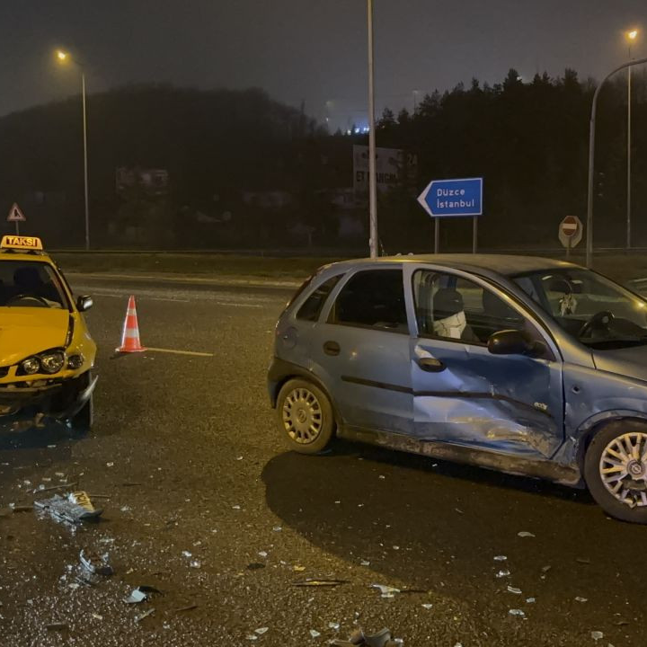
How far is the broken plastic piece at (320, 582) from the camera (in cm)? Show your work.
Endpoints: (292, 582), (349, 582)
True size ≈ 27.8 cm
Size in the image = 349 − 292 = 57 px
Focal length ≈ 860 px
Depth = focal length × true size ÷ size in the image = 860 × 27.8 ÷ 57 = 419.4 cm
